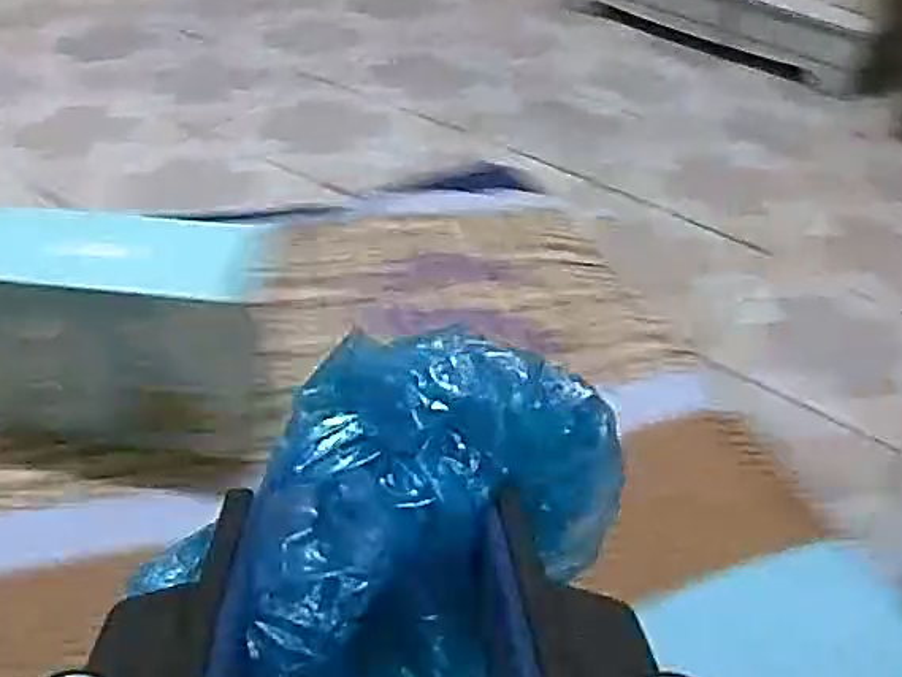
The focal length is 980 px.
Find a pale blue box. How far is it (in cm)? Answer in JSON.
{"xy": [108, 324], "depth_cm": 31.3}
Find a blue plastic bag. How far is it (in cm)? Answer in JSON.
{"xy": [363, 639], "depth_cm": 10.5}
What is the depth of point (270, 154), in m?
1.575
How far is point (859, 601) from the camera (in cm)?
28.6
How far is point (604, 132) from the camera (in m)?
1.697
